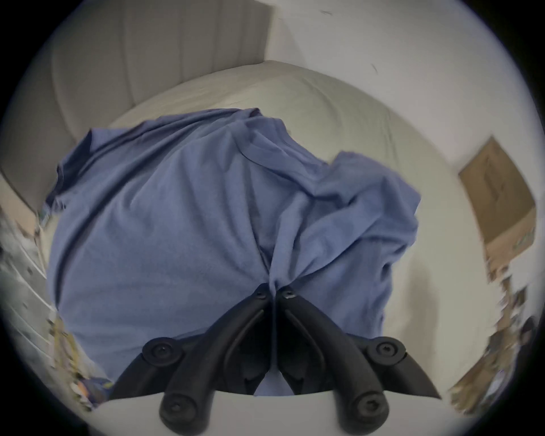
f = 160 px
the camera and point (387, 143) more than 20 inches apart?
Answer: no
Range to point (321, 211) (inches)? No need to be exact.
Answer: 6 inches
Depth to point (226, 247), please. Use inches. No need to be exact.
Answer: 5 inches
